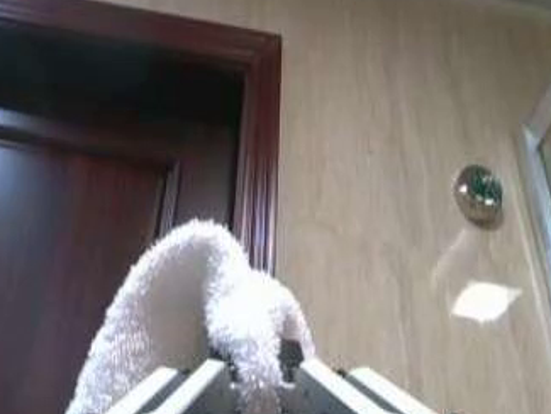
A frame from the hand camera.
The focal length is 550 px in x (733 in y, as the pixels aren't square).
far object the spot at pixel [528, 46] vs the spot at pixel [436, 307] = the spot at pixel [528, 46]
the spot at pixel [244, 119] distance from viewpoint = 1.068 m
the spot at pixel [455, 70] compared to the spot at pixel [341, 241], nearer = the spot at pixel [341, 241]
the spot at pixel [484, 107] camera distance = 1.222 m
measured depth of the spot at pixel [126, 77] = 1.121 m
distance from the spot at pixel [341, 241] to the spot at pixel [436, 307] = 0.179 m
